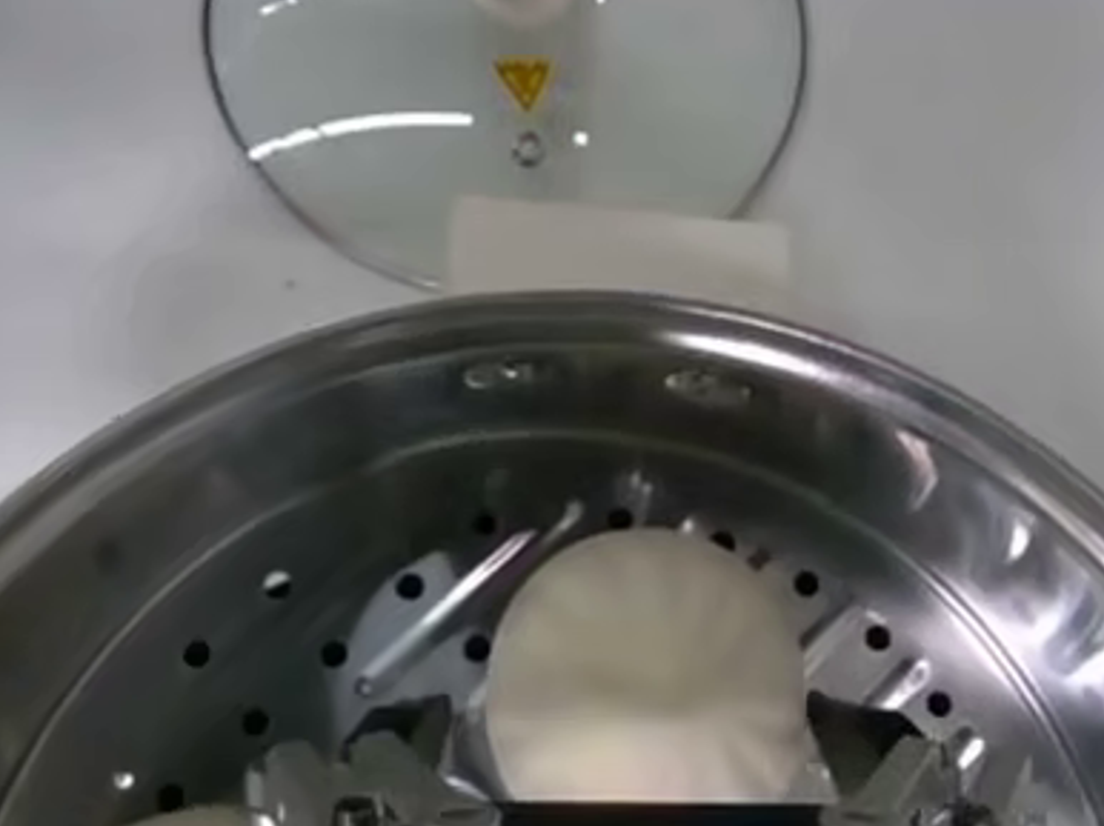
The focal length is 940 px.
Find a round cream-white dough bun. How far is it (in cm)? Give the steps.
Position in the image: (644, 710)
Edges: (493, 665), (802, 665)
Apparent size = 802 - 493 = 309 px
Real size: about 6.9 cm
Distance from the camera = focal length * real size / apparent size = 940 * 6.9 / 309 = 21.0 cm
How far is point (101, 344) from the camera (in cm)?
39.8
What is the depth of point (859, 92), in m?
0.455
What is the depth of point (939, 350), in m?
0.427
